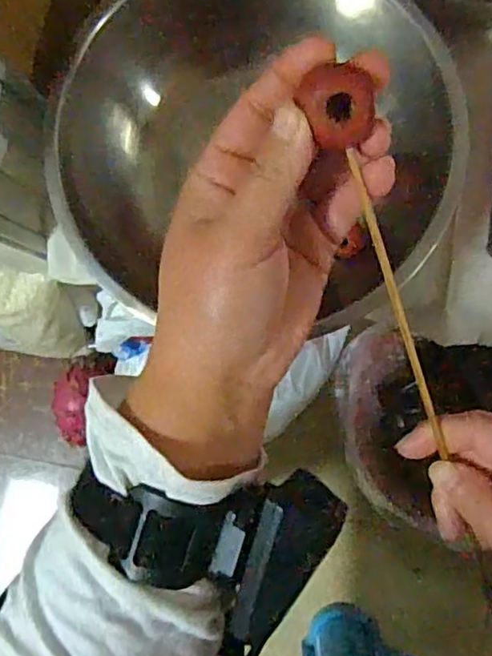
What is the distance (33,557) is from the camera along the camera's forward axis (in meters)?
0.262

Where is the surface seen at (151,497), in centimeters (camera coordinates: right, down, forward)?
(-3.6, 6.6, 24.3)

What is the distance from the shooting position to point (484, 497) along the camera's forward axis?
26.0 cm

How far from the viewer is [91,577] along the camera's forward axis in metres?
0.242

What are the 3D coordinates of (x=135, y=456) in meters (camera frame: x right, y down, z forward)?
(-0.042, 0.049, 0.240)

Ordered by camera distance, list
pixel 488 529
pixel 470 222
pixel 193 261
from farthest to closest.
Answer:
pixel 470 222
pixel 488 529
pixel 193 261

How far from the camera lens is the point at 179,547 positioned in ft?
0.808

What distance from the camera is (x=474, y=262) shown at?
0.444 m

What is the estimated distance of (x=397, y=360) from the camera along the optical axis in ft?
1.793

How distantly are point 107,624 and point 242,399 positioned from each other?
0.099m

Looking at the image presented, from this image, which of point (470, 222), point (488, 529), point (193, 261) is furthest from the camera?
point (470, 222)

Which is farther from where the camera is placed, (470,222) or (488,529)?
(470,222)

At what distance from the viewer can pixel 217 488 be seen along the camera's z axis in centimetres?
24.7

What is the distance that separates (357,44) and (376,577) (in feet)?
1.949

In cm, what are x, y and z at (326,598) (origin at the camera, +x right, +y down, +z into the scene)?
(9.9, 32.2, 73.2)

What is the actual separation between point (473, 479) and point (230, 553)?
0.363 feet

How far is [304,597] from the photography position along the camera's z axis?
0.735 m

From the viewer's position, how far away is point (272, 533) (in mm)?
264

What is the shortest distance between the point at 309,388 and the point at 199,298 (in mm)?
392

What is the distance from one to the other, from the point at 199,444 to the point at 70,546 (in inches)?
2.53

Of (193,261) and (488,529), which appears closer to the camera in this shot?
(193,261)

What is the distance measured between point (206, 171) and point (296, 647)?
2.116 feet
